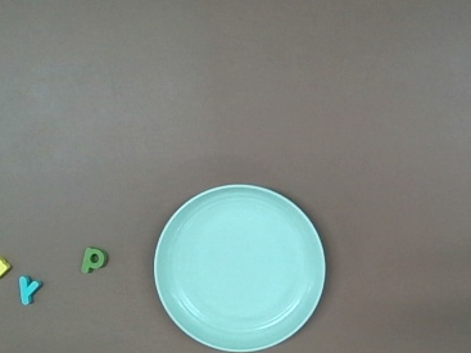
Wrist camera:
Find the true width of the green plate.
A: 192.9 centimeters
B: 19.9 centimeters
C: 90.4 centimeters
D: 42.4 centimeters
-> B
